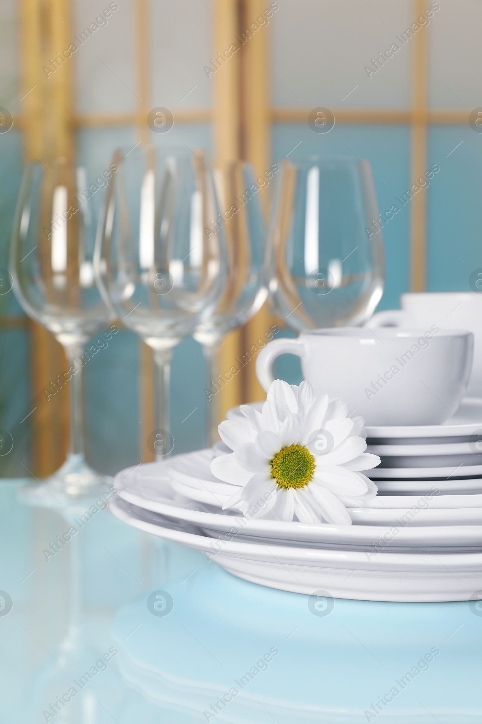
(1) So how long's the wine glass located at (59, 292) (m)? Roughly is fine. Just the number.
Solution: 0.24
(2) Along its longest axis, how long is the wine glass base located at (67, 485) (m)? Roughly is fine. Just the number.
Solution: 0.06
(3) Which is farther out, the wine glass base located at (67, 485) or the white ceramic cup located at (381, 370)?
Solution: wine glass base
